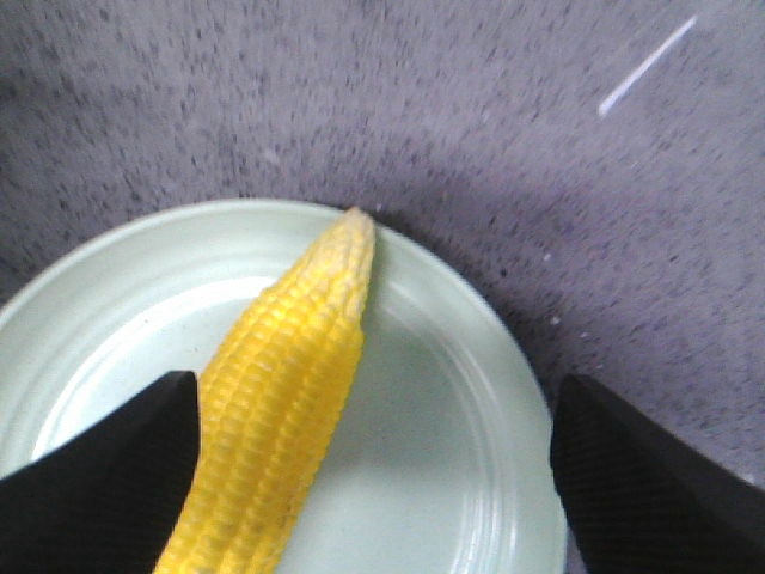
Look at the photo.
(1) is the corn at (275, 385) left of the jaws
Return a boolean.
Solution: true
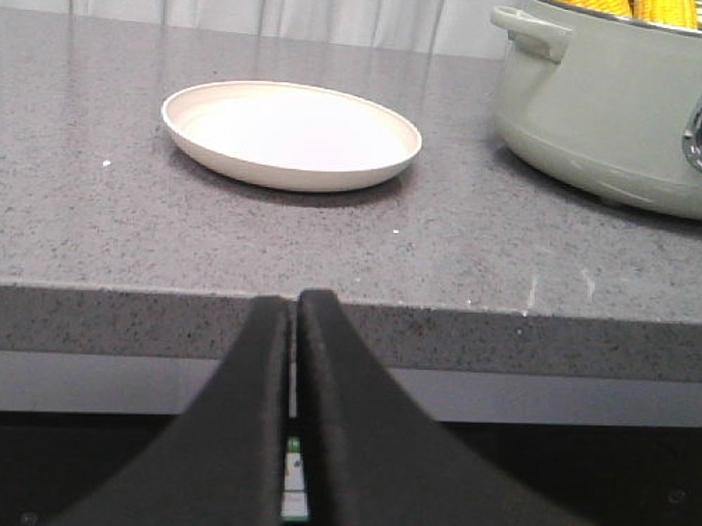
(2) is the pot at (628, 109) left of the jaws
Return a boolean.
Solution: false
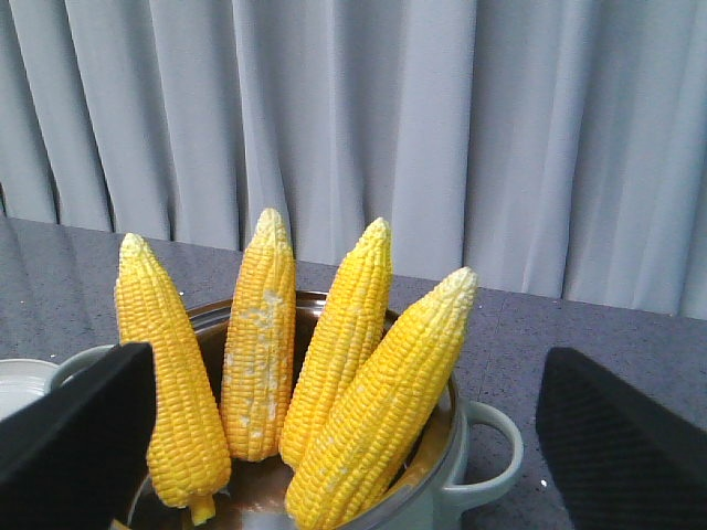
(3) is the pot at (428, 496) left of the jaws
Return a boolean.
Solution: false
